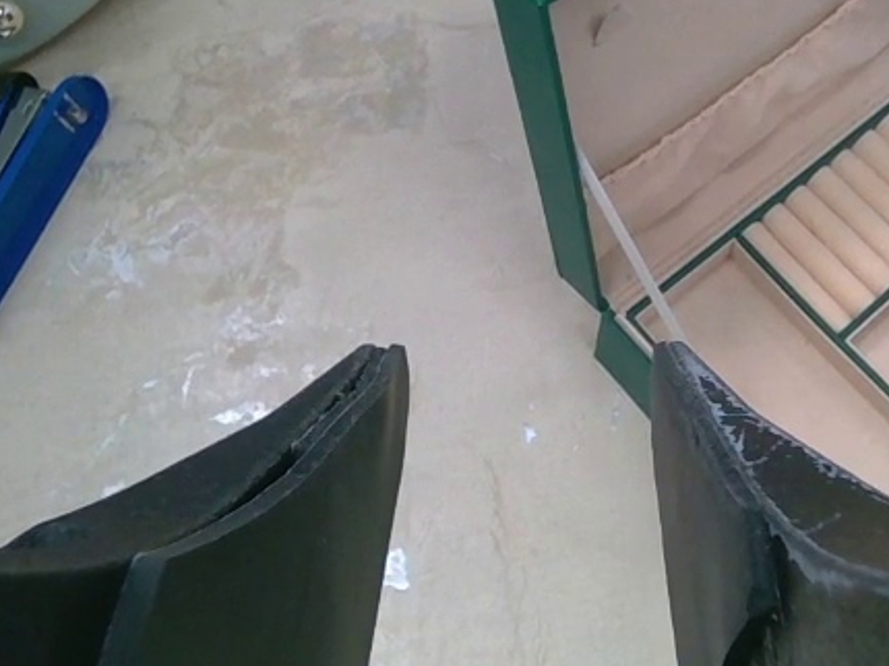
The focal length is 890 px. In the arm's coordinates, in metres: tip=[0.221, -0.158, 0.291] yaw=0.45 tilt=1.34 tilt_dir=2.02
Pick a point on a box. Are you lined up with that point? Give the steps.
Box: at (819, 216)
Where the gripper would land if lowered vertically: (533, 576)
Error right in the image: about 0.129 m
Error up in the image: about 0.150 m
Image right, in the arm's axes = (cos(yaw), sin(yaw)) = (cos(0.45), sin(0.45)) = (0.900, 0.435)
Image up, in the arm's axes = (-sin(yaw), cos(yaw)) = (-0.435, 0.900)
Move = error right * image right + error up * image up = 0.129 * (0.900, 0.435) + 0.150 * (-0.435, 0.900) = (0.051, 0.191) m
New position = tip + move = (0.221, -0.158) + (0.051, 0.191) = (0.272, 0.033) m
Length of the move = sqrt(0.051^2 + 0.191^2) = 0.198 m
Lined up (within 0.02 m)? 0.198 >= 0.02, so no
